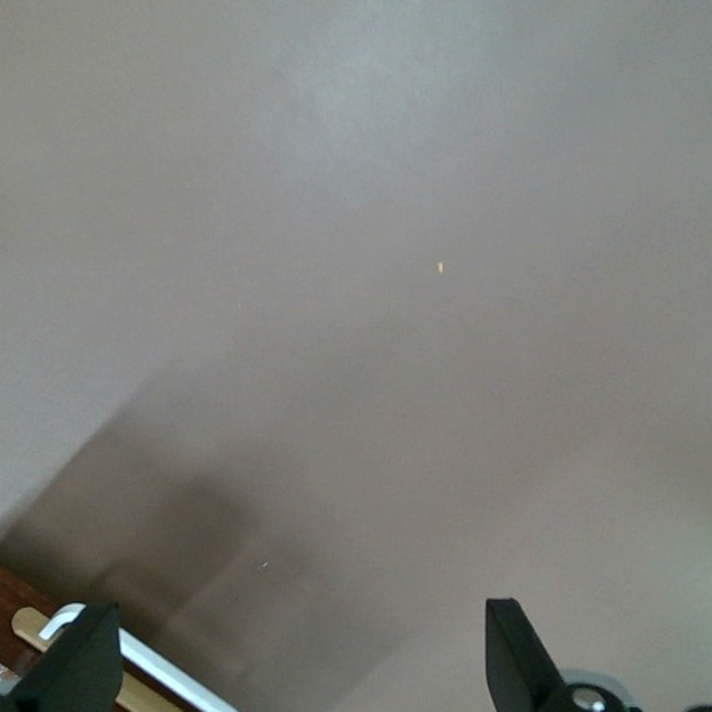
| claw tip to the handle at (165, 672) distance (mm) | 327 |
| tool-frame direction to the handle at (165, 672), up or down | down |
